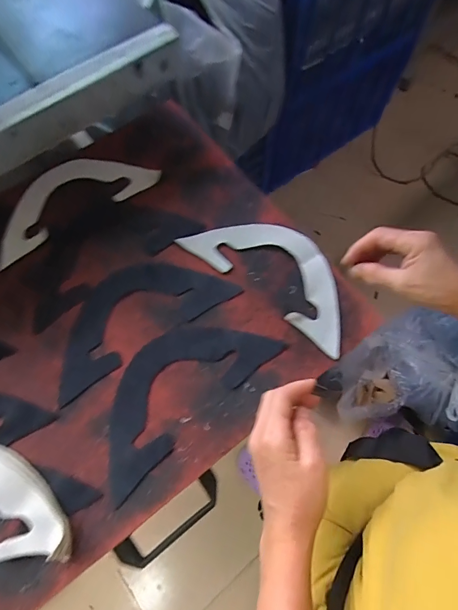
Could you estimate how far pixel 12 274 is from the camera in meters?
0.492

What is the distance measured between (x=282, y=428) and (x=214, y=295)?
22.3 cm

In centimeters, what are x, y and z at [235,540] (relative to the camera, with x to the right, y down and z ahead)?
(2.1, 70.5, 104.9)

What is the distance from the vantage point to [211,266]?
0.494 meters

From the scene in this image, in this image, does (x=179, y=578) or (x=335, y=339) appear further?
(x=179, y=578)

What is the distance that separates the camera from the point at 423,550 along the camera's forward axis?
19.1cm

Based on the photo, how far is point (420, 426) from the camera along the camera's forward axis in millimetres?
1148

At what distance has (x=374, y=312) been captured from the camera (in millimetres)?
466

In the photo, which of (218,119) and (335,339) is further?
(218,119)

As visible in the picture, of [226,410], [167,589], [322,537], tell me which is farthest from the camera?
[167,589]

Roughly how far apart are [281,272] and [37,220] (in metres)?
0.361

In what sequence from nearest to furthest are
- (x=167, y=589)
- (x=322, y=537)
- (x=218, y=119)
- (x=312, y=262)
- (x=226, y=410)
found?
(x=322, y=537) < (x=226, y=410) < (x=312, y=262) < (x=218, y=119) < (x=167, y=589)

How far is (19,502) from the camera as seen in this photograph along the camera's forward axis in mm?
384

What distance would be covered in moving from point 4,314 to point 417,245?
508mm

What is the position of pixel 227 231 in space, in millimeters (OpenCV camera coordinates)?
(-2, -105, 501)

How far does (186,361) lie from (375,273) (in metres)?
0.248

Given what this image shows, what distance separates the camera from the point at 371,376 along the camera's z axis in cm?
109.7

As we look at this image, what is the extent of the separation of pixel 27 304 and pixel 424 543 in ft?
1.611

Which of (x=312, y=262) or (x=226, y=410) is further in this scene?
(x=312, y=262)

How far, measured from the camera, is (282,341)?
1.491 ft

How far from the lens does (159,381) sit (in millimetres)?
445

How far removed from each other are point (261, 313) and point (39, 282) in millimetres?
310

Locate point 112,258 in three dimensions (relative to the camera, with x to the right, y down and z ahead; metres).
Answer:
(-0.162, -0.064, 0.486)
